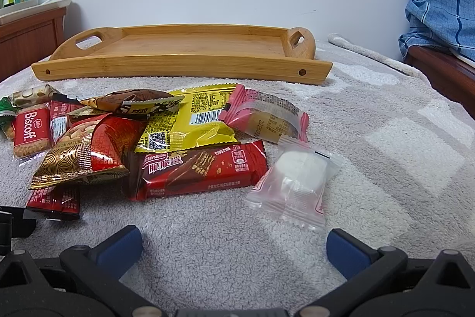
Going straight from the wooden tray at (x=268, y=61) to the nut packet at (x=191, y=125) covers 13.3 centimetres.
From where the picture was taken, the dark red wafer bar at (x=234, y=166) is about 17.2 centimetres away.
The maximum extent of the dark red wafer bar at (x=234, y=166) is roughly 8.9 centimetres.
